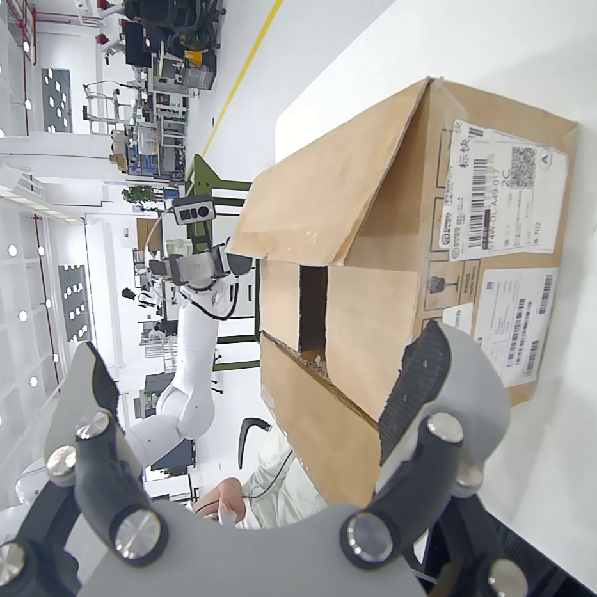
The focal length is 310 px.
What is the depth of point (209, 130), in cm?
381.3
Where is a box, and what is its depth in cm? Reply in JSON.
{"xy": [428, 207], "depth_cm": 17.6}
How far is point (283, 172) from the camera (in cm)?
32.4
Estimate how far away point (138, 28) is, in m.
3.166
